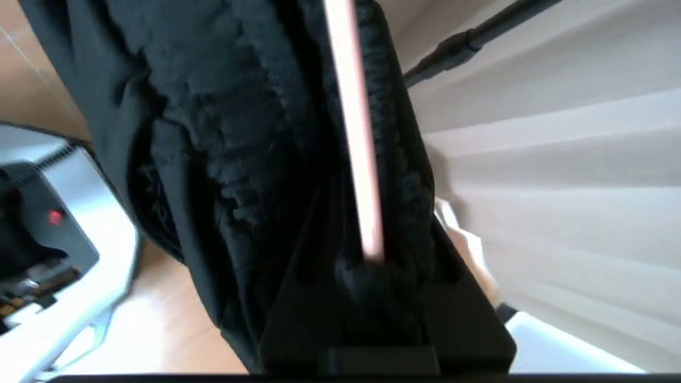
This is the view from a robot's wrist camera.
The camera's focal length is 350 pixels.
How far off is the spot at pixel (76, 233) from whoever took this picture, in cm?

around 79 centimetres

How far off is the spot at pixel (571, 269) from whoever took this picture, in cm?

around 78 centimetres

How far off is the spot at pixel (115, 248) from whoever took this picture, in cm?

around 81 centimetres

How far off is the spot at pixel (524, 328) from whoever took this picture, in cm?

around 91 centimetres

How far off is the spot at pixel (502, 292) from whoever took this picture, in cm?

around 105 centimetres

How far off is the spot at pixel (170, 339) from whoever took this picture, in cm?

around 103 centimetres

